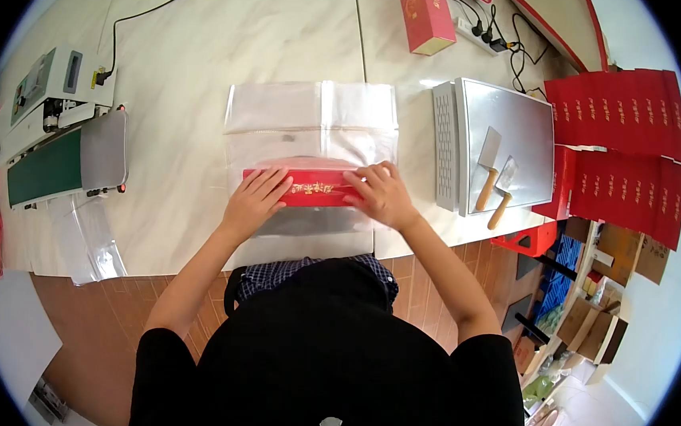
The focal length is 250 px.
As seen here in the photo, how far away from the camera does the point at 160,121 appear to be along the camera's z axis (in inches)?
17.57

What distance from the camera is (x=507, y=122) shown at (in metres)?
0.475

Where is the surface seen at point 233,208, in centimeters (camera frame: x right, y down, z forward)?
(-17.9, -0.7, 38.5)

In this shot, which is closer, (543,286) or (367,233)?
(367,233)

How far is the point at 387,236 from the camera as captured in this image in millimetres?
626

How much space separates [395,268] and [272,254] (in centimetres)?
118.6

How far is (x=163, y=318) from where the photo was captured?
0.269m

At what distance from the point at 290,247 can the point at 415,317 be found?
4.348 ft

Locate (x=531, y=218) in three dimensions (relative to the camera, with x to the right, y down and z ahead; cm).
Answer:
(78.3, 1.7, 78.5)

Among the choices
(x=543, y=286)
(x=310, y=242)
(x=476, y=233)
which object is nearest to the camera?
(x=310, y=242)

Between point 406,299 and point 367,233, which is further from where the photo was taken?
point 406,299

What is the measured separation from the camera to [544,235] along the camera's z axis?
114.2 cm

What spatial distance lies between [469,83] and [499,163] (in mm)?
199

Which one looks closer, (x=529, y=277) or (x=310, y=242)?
(x=310, y=242)

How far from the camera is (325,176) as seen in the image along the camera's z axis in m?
0.480

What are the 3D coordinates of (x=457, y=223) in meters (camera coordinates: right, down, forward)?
(0.338, 0.029, 0.652)

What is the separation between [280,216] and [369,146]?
0.280 metres

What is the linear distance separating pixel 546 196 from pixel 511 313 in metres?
2.244

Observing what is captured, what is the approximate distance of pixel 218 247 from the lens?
1.191 ft

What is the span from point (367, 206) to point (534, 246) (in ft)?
4.669

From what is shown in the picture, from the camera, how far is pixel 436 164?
592 mm

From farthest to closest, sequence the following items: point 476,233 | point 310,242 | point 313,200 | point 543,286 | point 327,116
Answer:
1. point 543,286
2. point 476,233
3. point 310,242
4. point 327,116
5. point 313,200

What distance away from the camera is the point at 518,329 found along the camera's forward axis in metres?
2.120
